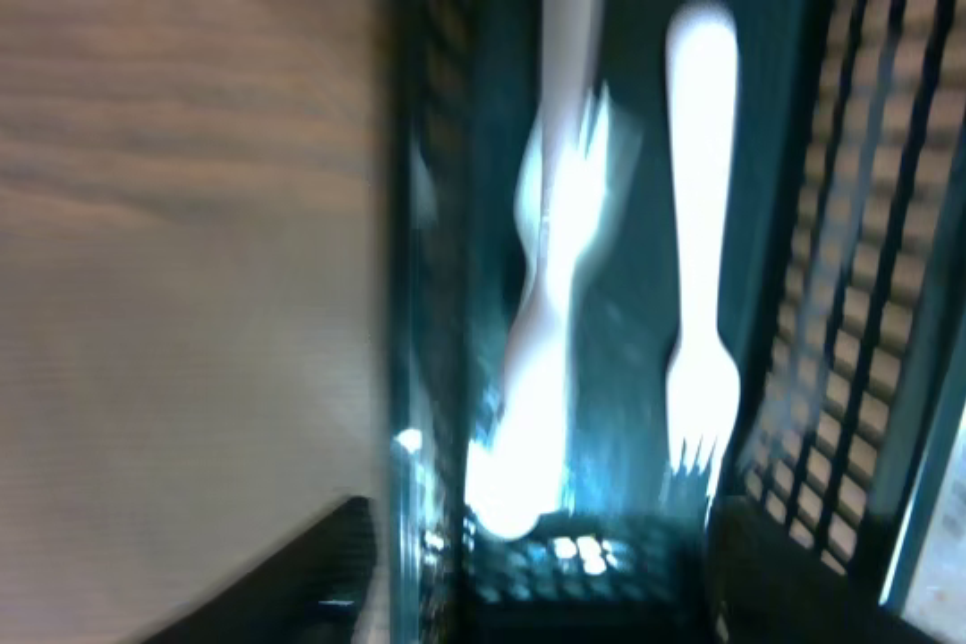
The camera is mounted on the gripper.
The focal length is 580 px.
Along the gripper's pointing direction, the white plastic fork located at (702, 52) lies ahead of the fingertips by 12.3 centimeters.
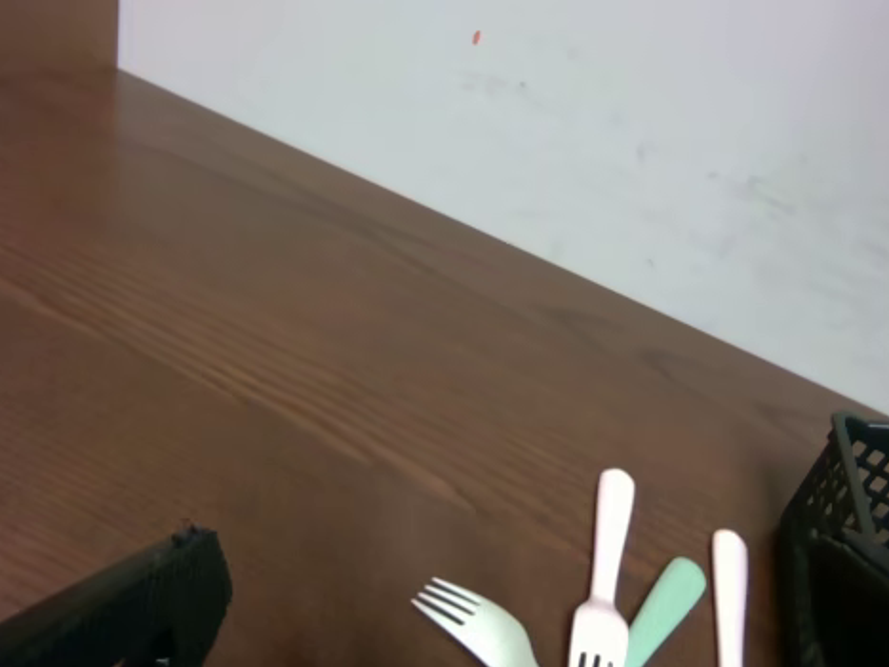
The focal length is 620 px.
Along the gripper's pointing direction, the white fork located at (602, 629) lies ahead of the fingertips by 13.8 centimeters.
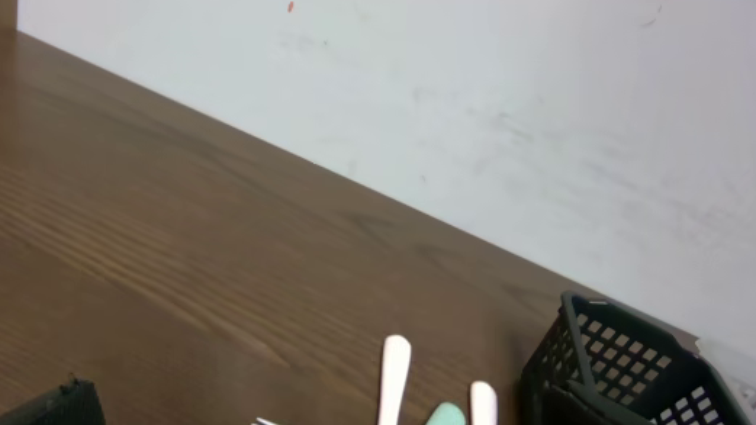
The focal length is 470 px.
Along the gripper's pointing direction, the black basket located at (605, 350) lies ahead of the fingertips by 23.0 centimeters.
